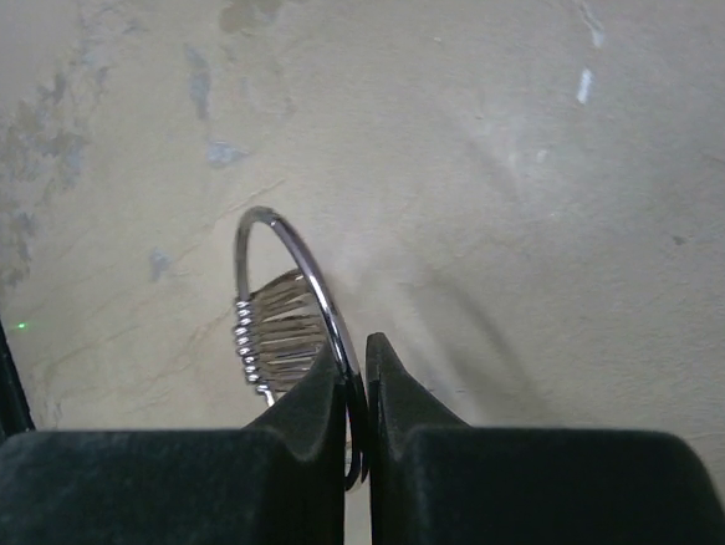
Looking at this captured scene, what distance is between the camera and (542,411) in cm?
15.2

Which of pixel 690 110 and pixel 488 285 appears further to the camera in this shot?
pixel 488 285

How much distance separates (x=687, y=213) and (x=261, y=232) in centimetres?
15.8

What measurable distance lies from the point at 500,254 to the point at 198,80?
175 millimetres

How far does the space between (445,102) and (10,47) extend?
1.153 feet

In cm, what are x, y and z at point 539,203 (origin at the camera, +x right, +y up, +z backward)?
(5.6, 2.2, -15.5)

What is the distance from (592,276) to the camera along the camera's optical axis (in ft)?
0.479

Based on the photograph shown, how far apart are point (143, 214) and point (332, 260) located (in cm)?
13.0

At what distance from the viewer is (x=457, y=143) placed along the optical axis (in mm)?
170

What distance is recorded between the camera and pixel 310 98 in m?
0.205

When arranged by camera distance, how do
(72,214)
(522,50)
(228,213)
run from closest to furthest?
1. (522,50)
2. (228,213)
3. (72,214)

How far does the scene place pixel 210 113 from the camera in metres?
0.238

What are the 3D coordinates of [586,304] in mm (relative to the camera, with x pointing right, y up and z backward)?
(68, -10, -147)

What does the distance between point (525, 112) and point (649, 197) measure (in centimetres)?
4.6

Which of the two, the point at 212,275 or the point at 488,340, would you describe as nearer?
the point at 488,340

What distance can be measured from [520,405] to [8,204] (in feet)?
1.249

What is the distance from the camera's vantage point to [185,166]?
247mm

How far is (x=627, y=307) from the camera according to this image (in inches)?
5.54

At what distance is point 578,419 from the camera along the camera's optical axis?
147 mm

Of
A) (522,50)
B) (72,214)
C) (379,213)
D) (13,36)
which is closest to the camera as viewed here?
(522,50)

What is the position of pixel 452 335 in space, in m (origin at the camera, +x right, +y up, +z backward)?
(0.031, -0.022, -0.170)

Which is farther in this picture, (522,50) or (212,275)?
(212,275)

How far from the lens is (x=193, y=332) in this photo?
0.796 feet
